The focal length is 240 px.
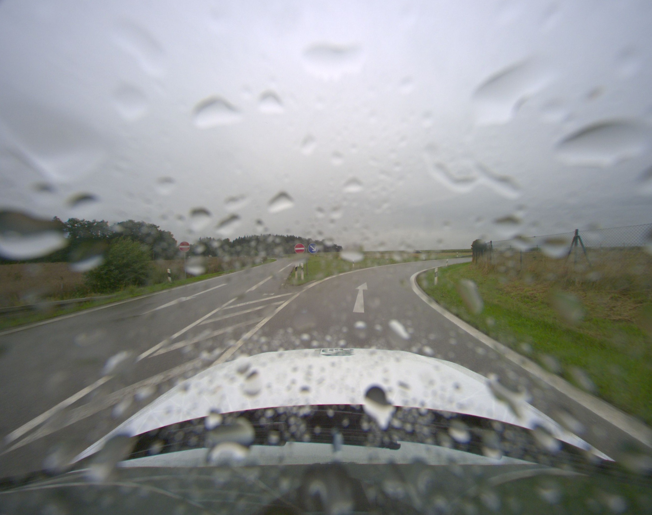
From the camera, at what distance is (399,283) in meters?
13.2

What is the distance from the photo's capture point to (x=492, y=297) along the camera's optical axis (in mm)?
9294

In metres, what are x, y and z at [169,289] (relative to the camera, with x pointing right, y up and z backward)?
(-8.10, -1.68, -12.31)

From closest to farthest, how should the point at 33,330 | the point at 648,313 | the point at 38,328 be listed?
the point at 648,313 < the point at 33,330 < the point at 38,328

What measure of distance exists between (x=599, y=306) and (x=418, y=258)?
3797 cm

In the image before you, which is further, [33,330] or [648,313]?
[33,330]

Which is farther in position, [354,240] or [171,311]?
[354,240]

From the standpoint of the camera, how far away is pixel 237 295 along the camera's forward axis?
31.1 feet

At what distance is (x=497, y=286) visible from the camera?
35.0 feet

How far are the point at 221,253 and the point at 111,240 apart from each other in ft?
20.8

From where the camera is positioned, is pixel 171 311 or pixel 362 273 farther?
pixel 362 273

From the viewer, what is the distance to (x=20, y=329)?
576 centimetres

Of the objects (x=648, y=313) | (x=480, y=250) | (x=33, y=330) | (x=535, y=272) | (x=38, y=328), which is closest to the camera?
(x=648, y=313)

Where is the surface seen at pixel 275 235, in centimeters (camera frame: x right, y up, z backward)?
(-388, 142, -1723)

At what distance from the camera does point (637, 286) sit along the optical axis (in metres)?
6.11

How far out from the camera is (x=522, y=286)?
944 cm

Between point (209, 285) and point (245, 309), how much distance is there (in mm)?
13067

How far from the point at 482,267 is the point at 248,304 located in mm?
15466

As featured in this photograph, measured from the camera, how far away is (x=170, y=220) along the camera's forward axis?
17.2 metres

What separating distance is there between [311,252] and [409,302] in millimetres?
10643

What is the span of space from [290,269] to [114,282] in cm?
994

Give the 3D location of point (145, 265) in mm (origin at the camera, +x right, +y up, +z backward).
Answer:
(-11632, -580, -15361)

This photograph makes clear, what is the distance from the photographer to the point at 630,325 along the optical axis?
496 centimetres
